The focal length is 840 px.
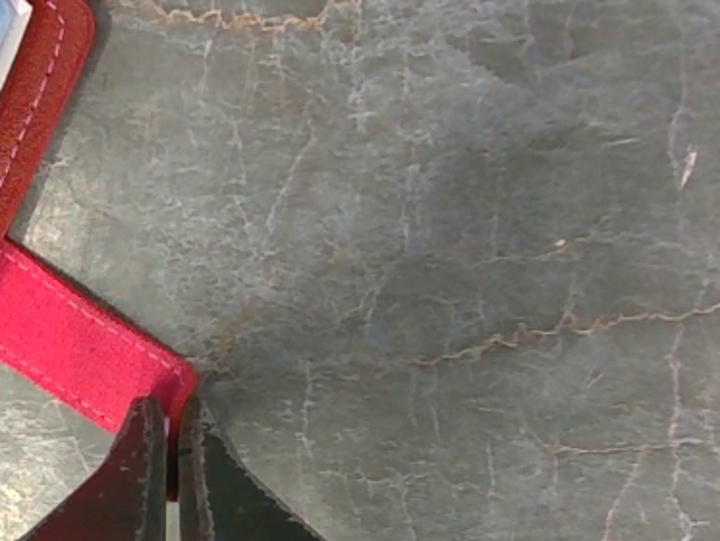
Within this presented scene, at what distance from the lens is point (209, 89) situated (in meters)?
0.13

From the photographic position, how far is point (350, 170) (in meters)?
0.13

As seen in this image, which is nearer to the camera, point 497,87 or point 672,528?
point 497,87

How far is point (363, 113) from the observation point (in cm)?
13.1

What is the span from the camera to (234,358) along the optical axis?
0.475 feet

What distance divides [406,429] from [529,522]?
0.03m

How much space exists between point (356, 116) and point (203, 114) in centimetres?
2.4

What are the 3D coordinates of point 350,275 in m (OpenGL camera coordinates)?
(-0.002, -0.001, -0.139)

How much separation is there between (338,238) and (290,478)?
0.153 feet

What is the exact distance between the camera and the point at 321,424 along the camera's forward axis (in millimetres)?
148

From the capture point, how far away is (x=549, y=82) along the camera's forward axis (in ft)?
0.42

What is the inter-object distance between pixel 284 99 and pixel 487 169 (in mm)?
32

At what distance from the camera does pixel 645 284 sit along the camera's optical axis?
0.14m

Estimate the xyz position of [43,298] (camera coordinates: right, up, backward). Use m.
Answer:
(-0.056, -0.005, -0.140)

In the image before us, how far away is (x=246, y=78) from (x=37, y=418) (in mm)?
75

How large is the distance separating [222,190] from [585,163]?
0.05 meters

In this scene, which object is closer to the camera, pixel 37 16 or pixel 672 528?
pixel 37 16

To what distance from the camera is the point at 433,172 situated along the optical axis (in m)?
0.13

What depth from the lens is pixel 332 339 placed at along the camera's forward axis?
0.14 meters

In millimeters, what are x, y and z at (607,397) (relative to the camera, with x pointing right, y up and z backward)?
(39, -21, -144)

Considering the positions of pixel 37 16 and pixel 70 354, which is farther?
pixel 70 354
